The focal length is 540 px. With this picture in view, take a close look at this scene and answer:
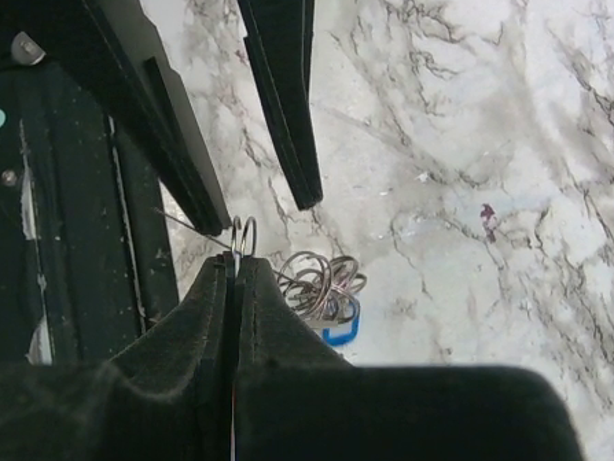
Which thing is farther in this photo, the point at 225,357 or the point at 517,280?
the point at 517,280

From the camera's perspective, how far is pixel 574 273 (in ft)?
1.139

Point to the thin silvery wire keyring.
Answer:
(323, 275)

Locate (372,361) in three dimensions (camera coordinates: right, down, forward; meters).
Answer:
(0.040, 0.081, 0.344)

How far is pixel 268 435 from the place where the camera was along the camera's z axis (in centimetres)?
3.1

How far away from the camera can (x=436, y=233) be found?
13.96 inches

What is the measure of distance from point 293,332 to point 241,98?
30.8cm

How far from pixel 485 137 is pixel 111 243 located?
0.861ft

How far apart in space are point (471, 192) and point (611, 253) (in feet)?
0.299

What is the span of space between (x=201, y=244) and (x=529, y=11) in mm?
278

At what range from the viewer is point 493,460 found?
3.1 centimetres

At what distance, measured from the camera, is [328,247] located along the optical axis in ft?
1.169

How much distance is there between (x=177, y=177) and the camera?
131mm

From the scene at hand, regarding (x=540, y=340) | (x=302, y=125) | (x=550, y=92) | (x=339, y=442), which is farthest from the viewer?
(x=550, y=92)

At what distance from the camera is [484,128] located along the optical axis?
364mm

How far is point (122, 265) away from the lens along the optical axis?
1.186 feet

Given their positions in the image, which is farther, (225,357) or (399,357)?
(399,357)

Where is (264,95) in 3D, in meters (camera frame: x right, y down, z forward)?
(-0.010, -0.031, 0.122)
